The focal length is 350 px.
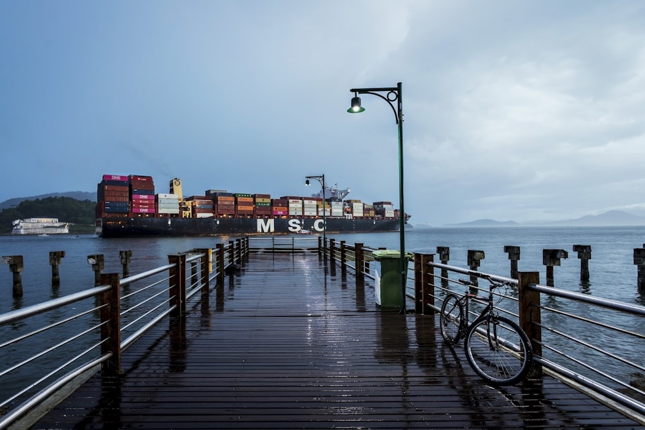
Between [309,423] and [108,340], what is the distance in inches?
94.7

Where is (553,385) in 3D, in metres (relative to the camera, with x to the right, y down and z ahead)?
(2.24, 1.65, 3.38)

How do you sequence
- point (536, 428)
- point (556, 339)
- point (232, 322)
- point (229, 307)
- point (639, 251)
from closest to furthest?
point (536, 428) → point (232, 322) → point (229, 307) → point (556, 339) → point (639, 251)

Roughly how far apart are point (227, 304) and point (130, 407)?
4478 millimetres

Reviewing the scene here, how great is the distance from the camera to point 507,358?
414 cm

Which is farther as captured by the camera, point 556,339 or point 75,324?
point 75,324

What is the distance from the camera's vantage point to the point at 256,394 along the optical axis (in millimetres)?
3229

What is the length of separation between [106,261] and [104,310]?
35881mm

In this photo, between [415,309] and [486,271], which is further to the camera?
[486,271]

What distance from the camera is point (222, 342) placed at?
4848 millimetres

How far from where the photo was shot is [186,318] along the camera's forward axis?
6223 mm

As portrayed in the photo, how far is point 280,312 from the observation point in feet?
22.2

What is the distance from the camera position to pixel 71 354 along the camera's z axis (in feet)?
26.8

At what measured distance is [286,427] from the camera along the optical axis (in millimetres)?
2717

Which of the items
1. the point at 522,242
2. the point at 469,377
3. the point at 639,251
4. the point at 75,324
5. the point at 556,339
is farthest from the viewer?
the point at 522,242

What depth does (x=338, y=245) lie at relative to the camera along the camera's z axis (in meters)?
18.3

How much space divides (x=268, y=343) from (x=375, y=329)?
169 centimetres

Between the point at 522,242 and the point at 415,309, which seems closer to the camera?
the point at 415,309

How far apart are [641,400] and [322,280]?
768cm

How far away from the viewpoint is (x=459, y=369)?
3.82 meters

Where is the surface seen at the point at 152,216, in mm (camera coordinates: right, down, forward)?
(-36050, 410, 73938)

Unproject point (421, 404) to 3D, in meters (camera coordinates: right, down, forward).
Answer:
(0.87, 1.67, 3.07)

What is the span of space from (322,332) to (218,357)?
167 centimetres
